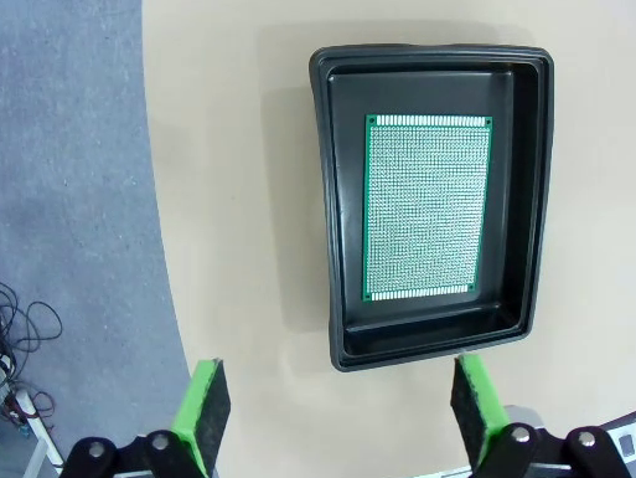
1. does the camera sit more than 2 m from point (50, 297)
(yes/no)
no
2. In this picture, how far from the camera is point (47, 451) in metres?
about 1.417 m
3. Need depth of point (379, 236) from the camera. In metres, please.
about 0.273 m
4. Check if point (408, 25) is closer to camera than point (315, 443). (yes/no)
yes
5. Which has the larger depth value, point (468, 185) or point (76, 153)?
point (76, 153)
